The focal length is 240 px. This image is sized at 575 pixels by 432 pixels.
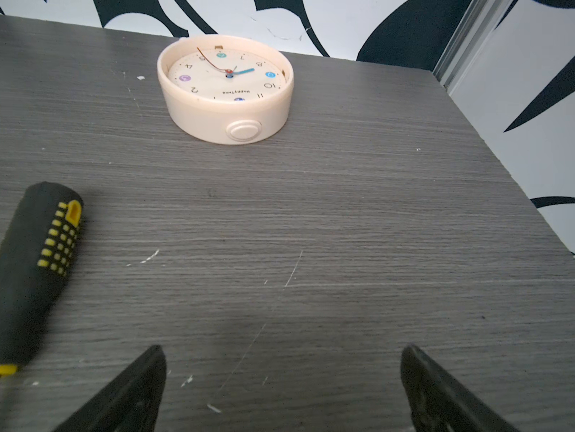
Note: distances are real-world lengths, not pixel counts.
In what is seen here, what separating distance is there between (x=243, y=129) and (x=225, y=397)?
0.18m

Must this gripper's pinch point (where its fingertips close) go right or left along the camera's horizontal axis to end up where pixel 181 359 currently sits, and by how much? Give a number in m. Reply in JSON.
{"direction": "left", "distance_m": 0.056}

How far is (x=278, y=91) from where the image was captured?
0.21 meters

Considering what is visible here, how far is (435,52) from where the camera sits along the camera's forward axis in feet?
1.23

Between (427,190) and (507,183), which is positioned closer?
(427,190)

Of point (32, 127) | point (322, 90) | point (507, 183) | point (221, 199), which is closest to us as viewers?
point (221, 199)

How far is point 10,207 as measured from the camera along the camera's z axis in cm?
16.5

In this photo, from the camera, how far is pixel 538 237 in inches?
8.51

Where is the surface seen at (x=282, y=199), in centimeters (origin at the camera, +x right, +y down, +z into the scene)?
(-0.4, -1.2, 19.6)

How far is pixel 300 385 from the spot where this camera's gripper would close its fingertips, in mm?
47

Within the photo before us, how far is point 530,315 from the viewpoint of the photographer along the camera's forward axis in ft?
0.56

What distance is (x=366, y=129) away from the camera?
0.895 ft

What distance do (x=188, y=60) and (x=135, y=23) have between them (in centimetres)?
19.2

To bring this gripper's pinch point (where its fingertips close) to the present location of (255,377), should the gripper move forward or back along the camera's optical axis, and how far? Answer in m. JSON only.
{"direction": "forward", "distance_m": 0.032}

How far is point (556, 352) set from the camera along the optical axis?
157mm

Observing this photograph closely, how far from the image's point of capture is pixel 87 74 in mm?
264

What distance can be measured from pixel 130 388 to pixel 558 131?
16.31 inches

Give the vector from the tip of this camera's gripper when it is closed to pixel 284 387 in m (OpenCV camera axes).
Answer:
(-0.002, 0.033, 0.031)

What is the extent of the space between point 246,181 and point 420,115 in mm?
254

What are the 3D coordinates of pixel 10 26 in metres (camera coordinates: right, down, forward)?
(-0.350, -0.224, 0.307)

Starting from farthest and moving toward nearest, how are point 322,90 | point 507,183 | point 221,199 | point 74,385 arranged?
1. point 322,90
2. point 507,183
3. point 221,199
4. point 74,385

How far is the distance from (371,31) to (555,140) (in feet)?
0.86

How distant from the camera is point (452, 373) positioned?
0.14 meters

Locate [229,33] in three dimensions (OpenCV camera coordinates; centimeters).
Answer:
(-8.3, -24.6, 34.8)

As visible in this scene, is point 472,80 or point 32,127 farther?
point 472,80

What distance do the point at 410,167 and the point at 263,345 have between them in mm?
210
